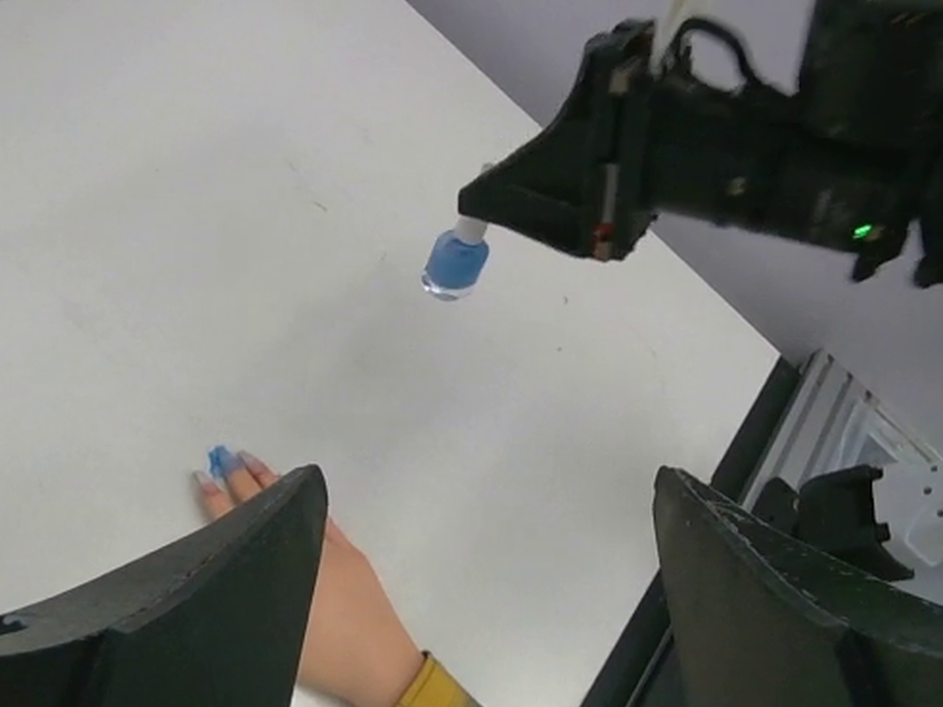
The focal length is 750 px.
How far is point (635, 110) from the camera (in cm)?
31.4
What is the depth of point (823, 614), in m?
0.080
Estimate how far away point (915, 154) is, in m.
0.285
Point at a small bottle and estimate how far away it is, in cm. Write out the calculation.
Location: (460, 250)
Endpoints: (433, 247), (482, 269)
Apparent size = sqrt((482 - 433)^2 + (269 - 247)^2) = 54 px
True size ≈ 3.1 cm
Distance = focal length * true size / apparent size = 750 * 3.1 / 54 = 43.1 cm
